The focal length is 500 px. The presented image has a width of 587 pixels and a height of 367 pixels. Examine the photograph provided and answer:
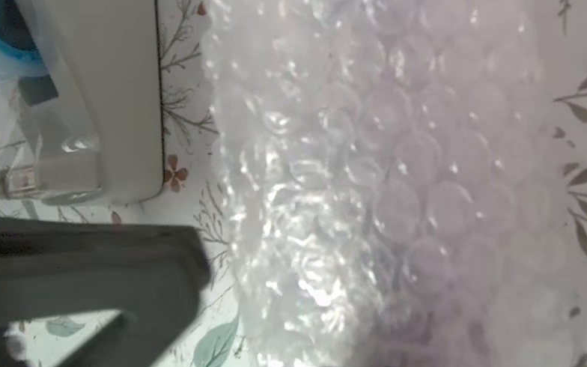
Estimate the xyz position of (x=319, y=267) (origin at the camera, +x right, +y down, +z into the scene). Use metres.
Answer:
(0.006, 0.016, 0.114)

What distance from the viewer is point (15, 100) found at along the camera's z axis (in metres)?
0.22

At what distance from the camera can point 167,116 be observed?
220 mm

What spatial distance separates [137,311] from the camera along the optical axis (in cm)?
11.5

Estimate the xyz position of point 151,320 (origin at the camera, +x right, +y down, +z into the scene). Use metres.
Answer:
(-0.029, 0.026, 0.116)

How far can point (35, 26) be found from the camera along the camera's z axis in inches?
7.58

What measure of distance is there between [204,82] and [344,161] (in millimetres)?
111

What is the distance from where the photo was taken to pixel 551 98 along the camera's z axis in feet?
0.41

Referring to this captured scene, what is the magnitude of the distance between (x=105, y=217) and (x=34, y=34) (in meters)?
0.08

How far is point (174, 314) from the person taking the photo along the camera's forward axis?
0.12 metres

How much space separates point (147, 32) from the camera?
0.22 meters

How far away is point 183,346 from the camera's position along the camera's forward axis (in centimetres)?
22.0

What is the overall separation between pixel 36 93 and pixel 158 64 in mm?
47

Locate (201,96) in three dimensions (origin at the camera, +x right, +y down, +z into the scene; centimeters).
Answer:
(-3.6, -3.4, 20.7)

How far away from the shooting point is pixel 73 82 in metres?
0.20
